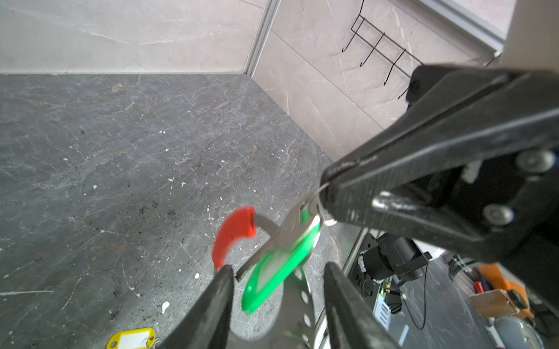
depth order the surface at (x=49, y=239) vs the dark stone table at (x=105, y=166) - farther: The dark stone table at (x=105, y=166)
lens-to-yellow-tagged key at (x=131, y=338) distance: 24.1 centimeters
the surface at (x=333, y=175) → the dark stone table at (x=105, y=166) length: 43.7 centimeters
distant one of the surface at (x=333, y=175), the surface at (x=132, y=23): The surface at (x=132, y=23)
